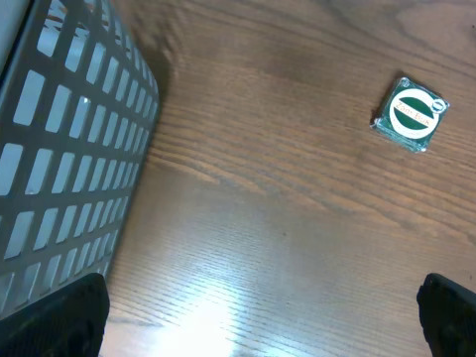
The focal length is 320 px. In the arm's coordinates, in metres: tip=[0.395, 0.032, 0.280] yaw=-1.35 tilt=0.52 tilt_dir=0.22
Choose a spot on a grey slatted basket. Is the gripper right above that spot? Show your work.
Grey slatted basket: at (34, 211)
Where the gripper would land: (259, 223)
Error right in the image ≈ -0.131 m
Error up in the image ≈ 0.020 m
Image right, in the arm's axes = (cos(yaw), sin(yaw)) = (cos(-1.35), sin(-1.35)) = (0.219, -0.976)
Image up, in the arm's axes = (-sin(yaw), cos(yaw)) = (0.976, 0.219)
Move = error right × image right + error up × image up = -0.131 × (0.219, -0.976) + 0.020 × (0.976, 0.219) = (-0.009, 0.132) m
Target = tip + move = (0.395, 0.032) + (-0.009, 0.132) = (0.386, 0.164) m
Distance to move = √((-0.009)² + 0.132²) = 0.132 m
Lined up (within 0.02 m)? 0.132 ≥ 0.02, so no
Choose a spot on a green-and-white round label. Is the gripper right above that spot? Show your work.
Green-and-white round label: at (415, 110)
Where the gripper would land: (259, 223)
Error right in the image ≈ 0.172 m
Error up in the image ≈ 0.128 m
Image right, in the arm's axes = (cos(yaw), sin(yaw)) = (cos(-1.35), sin(-1.35)) = (0.219, -0.976)
Image up, in the arm's axes = (-sin(yaw), cos(yaw)) = (0.976, 0.219)
Move = error right × image right + error up × image up = 0.172 × (0.219, -0.976) + 0.128 × (0.976, 0.219) = (0.163, -0.140) m
Target = tip + move = (0.395, 0.032) + (0.163, -0.140) = (0.558, -0.108) m
Distance to move = √(0.163² + (-0.140)²) = 0.215 m
Lined up (within 0.02 m)? 0.215 ≥ 0.02, so no
